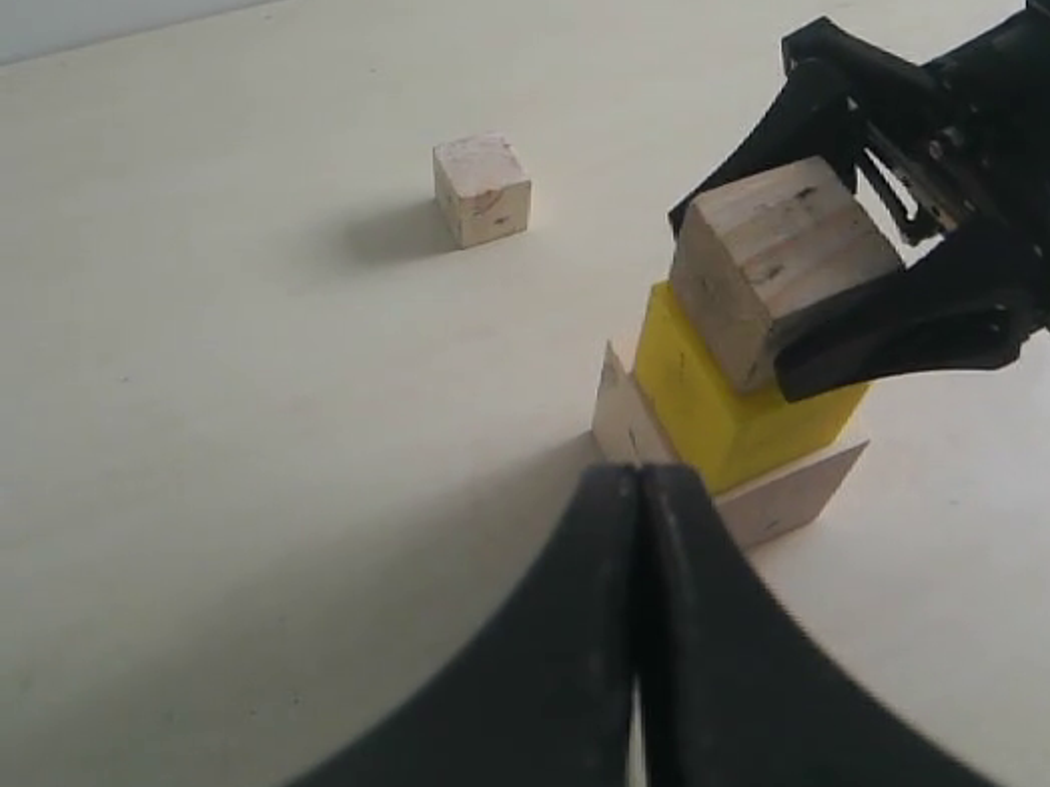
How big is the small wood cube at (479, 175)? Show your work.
True span ≈ 5.4 cm
Edges: (470, 137), (496, 237)
Span in the image = √((496 − 470)² + (237 − 137)²) = 103 px
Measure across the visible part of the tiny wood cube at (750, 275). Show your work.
True span ≈ 6.6 cm
Edges: (692, 322), (849, 195)
Span in the image = √((849 − 692)² + (322 − 195)²) = 202 px
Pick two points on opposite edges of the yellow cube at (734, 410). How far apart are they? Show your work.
True span ≈ 7.4 cm
Edges: (635, 361), (813, 450)
Span in the image = √((813 − 635)² + (450 − 361)²) = 199 px
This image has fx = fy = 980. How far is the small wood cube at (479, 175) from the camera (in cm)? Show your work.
Distance from the camera = focal length × true span / span in the image = 980 × 5.4 / 103 = 51.4 cm
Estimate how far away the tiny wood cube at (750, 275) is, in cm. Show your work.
Distance from the camera = focal length × true span / span in the image = 980 × 6.6 / 202 = 32.0 cm
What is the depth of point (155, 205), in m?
0.509
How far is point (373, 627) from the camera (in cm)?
39.8
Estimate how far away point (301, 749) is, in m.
0.369
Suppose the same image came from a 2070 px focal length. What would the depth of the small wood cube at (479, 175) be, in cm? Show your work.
Distance from the camera = focal length × true span / span in the image = 2070 × 5.4 / 103 = 108.5 cm
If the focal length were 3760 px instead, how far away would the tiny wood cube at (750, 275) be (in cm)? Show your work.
Distance from the camera = focal length × true span / span in the image = 3760 × 6.6 / 202 = 122.9 cm
